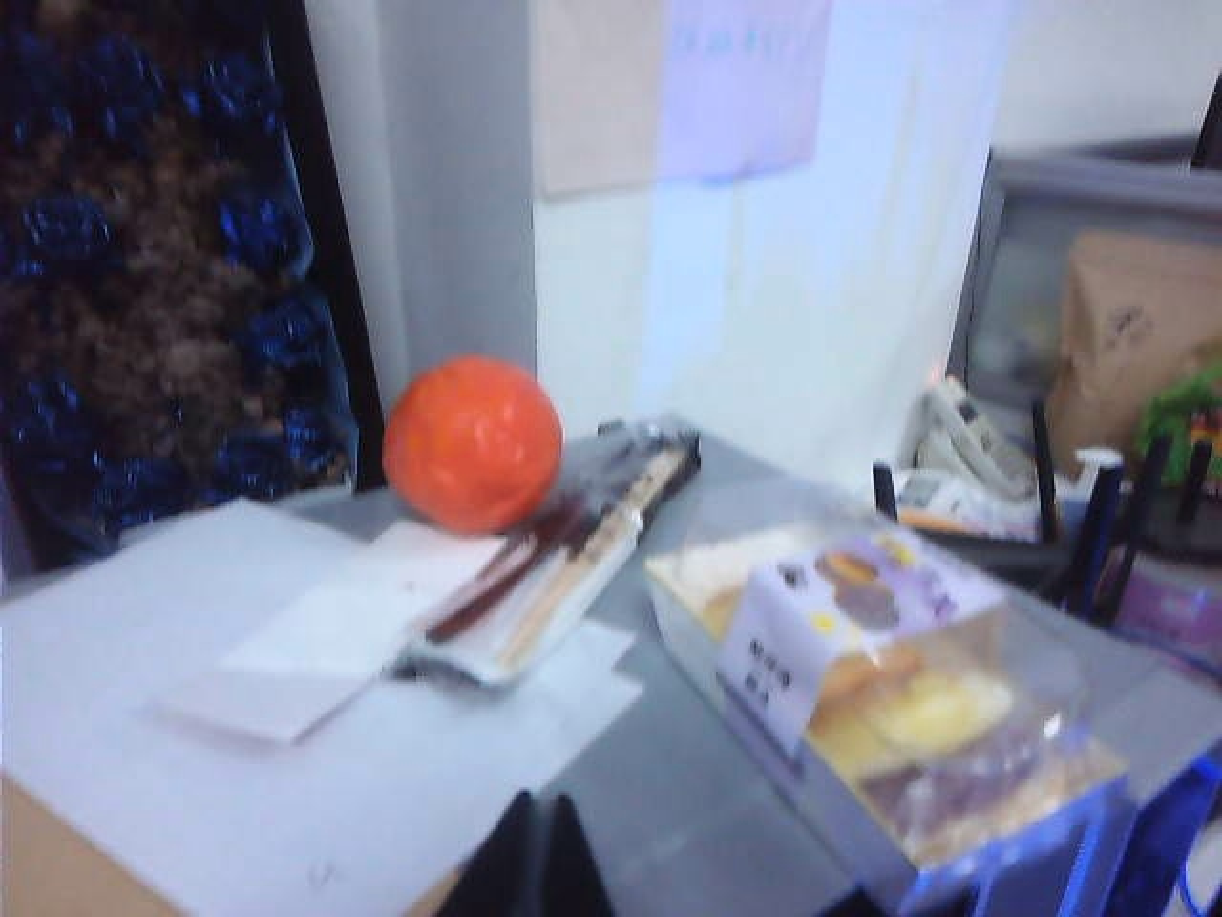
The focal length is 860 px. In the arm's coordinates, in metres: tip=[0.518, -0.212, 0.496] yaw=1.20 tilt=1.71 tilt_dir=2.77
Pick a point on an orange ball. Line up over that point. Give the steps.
Orange ball: at (472, 440)
Where the gripper would land: below the picture
Gap right in the picture ≈ -0.057 m
Gap up in the picture ≈ 0.255 m
Picture right, in the arm's axes = (cos(yaw), sin(yaw)) = (cos(1.20), sin(1.20)) = (0.362, 0.932)
Picture up, in the arm's axes = (-sin(yaw), cos(yaw)) = (-0.932, 0.362)
Move = gap right × picture right + gap up × picture up = -0.057 × (0.362, 0.932) + 0.255 × (-0.932, 0.362) = (-0.258, 0.039) m
Goal = tip + move = (0.518, -0.212) + (-0.258, 0.039) = (0.260, -0.173) m
Distance to move = √((-0.258)² + 0.039²) = 0.261 m
Lined up already (within 0.02 m)? 0.261 ≥ 0.02, so no
